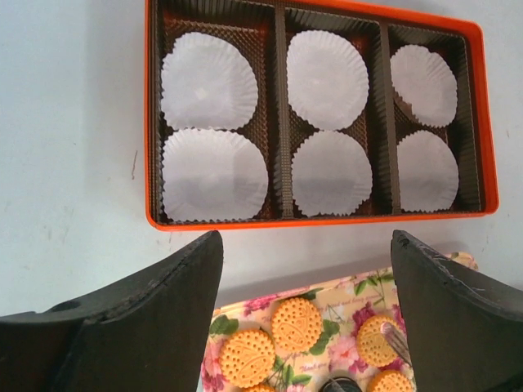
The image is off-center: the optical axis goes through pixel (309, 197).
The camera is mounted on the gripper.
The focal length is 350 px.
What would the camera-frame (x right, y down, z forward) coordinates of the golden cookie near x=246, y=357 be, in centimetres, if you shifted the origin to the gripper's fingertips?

[-5.3, 12.0, 15.2]

